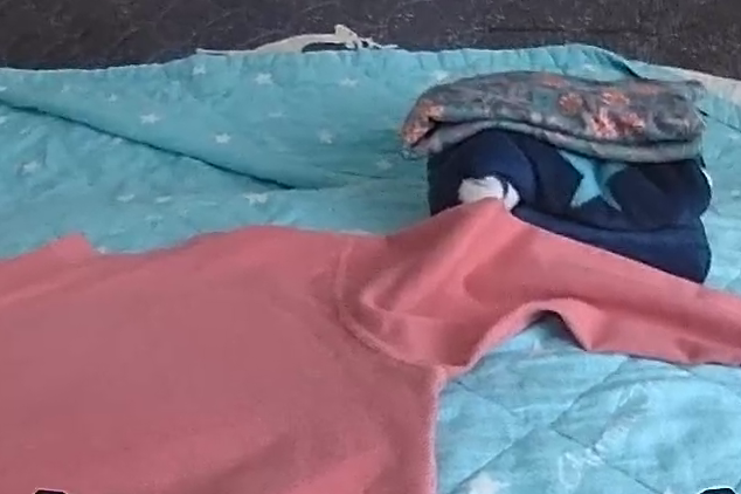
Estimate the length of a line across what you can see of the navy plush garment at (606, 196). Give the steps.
Physical size: about 18.8 cm
Edge pixels: (438, 152), (702, 222)
Size in the image = sqrt((702 - 438)^2 + (222 - 152)^2) = 273 px
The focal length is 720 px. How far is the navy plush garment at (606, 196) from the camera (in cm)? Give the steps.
Depth = focal length * physical size / size in the image = 720 * 18.8 / 273 = 49.6 cm
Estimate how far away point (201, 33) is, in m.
1.043
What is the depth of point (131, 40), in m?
1.072
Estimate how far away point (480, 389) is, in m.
0.355
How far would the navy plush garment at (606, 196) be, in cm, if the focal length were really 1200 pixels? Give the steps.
Depth = focal length * physical size / size in the image = 1200 * 18.8 / 273 = 82.6 cm
